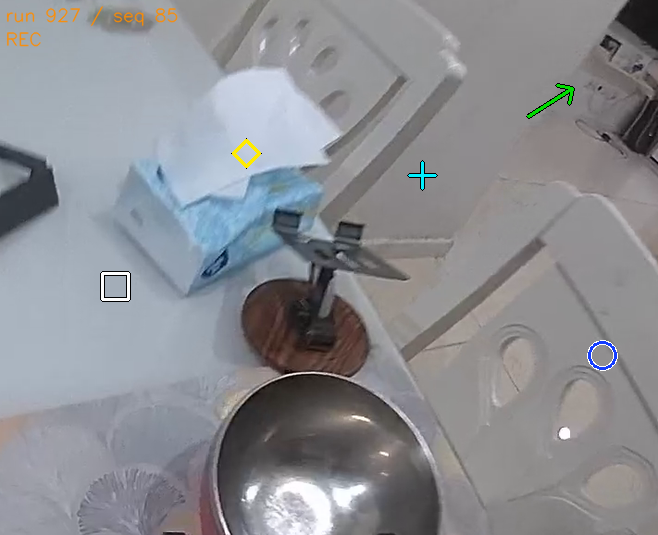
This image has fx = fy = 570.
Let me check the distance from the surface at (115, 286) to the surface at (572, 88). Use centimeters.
424.3 centimetres
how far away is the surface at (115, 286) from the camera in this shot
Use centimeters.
36.3 centimetres
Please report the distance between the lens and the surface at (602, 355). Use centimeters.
38.1 centimetres
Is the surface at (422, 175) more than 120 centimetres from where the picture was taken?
yes
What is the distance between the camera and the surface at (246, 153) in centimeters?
38.2 centimetres
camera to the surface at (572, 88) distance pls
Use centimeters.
385.5 centimetres
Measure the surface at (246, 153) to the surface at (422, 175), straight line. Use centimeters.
118.8 centimetres
